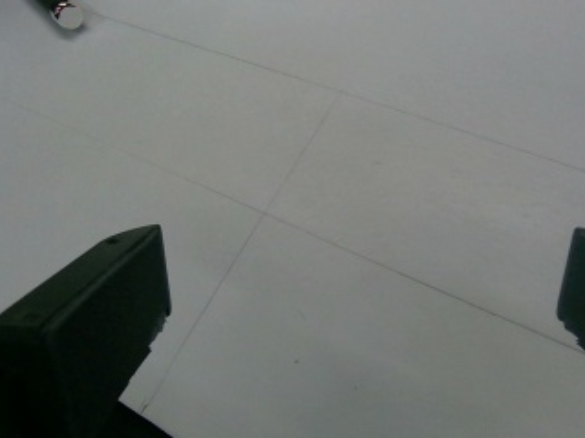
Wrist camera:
Depth comparison of the surface at x=223, y=130 and the surface at x=207, y=395: the farther is the surface at x=223, y=130.
Depth comparison of the surface at x=547, y=318 and the surface at x=549, y=68: the farther is the surface at x=549, y=68.
Depth comparison of the surface at x=410, y=199 and the surface at x=280, y=406: the farther is the surface at x=410, y=199.
Looking through the camera, the surface at x=10, y=146 is about 26.1 centimetres away.
